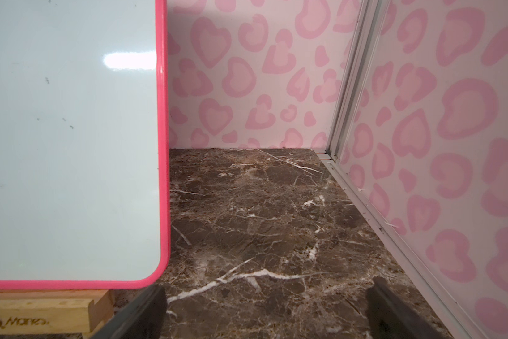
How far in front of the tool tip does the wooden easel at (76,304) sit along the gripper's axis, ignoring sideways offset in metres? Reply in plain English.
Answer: I'd say 0.022 meters.
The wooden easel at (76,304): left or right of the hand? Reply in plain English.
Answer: My answer: left.
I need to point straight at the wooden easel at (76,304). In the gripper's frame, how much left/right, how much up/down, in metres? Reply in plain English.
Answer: It's 0.121 meters to the left and 0.040 meters down.
